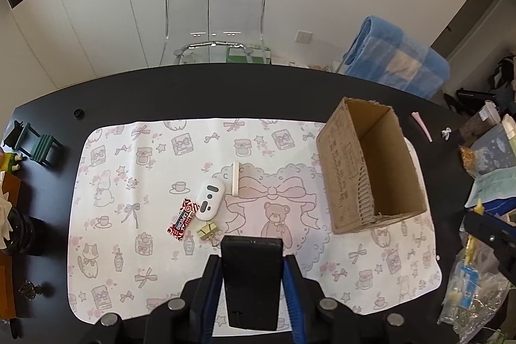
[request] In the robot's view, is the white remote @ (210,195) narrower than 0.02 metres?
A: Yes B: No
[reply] B
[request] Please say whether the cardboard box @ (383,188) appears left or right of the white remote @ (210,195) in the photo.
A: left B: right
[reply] B
